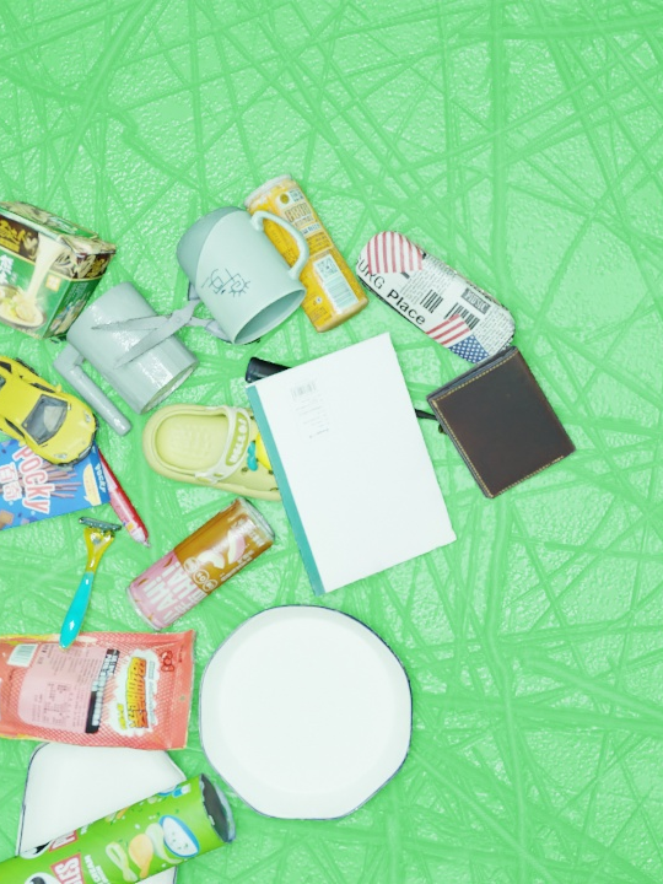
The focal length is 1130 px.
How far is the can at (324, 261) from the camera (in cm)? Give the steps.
Endpoints: (263, 183), (346, 320)
True size ~ 15.1 cm
Apparent size = sqrt((346 - 263)**2 + (320 - 183)**2) = 160 px
Depth = focal length * true size / apparent size = 1130 * 15.1 / 160 = 106.6 cm
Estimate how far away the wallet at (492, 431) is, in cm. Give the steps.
Endpoints: (470, 368), (532, 476)
True size ~ 11.5 cm
Apparent size = sqrt((532 - 470)**2 + (476 - 368)**2) = 125 px
Depth = focal length * true size / apparent size = 1130 * 11.5 / 125 = 104.0 cm
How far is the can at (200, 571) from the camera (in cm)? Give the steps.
Endpoints: (138, 612), (262, 515)
True size ~ 15.1 cm
Apparent size = sqrt((262 - 138)**2 + (612 - 515)**2) = 157 px
Depth = focal length * true size / apparent size = 1130 * 15.1 / 157 = 108.7 cm
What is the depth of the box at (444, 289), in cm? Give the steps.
Endpoints: (363, 248), (505, 347)
True size ~ 16.0 cm
Apparent size = sqrt((505 - 363)**2 + (347 - 248)**2) = 173 px
Depth = focal length * true size / apparent size = 1130 * 16.0 / 173 = 104.5 cm
